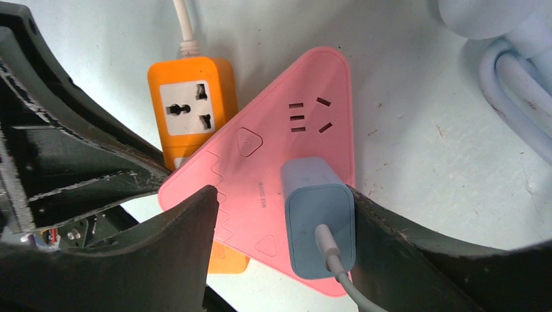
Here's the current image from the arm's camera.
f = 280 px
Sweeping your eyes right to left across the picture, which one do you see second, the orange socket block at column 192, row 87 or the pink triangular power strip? the orange socket block
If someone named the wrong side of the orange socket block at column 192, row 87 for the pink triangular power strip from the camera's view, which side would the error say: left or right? left
